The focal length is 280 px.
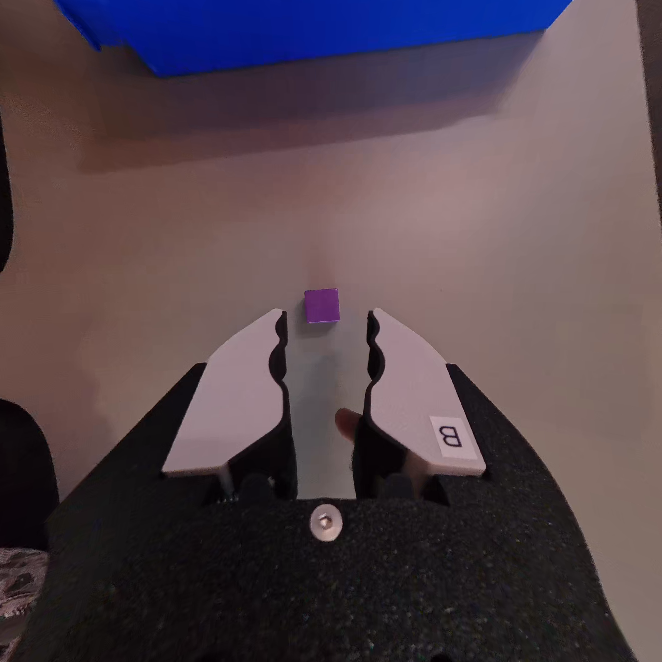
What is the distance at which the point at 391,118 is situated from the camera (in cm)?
18.8

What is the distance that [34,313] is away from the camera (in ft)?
0.611

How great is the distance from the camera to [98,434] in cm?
18.8

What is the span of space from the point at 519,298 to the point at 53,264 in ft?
1.039

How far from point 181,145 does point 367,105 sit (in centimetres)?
12.8

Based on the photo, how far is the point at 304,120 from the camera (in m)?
0.188

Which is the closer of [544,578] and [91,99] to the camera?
[544,578]

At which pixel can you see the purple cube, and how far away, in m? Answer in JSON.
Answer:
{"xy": [321, 306], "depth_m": 0.170}

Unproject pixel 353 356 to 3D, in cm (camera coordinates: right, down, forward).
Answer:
(1.6, 1.8, 19.1)

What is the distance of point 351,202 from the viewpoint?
0.189 m

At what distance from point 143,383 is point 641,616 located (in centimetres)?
38.2

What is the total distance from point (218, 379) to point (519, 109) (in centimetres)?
25.5

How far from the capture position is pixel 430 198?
19.0cm

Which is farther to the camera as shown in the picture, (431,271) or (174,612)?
(431,271)

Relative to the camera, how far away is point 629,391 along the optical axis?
0.193m

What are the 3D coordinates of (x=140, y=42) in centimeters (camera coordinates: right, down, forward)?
(-10.9, -16.4, 15.8)

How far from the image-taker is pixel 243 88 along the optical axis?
0.186 meters

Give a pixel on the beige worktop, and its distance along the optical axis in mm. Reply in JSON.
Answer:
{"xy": [501, 250], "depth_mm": 191}
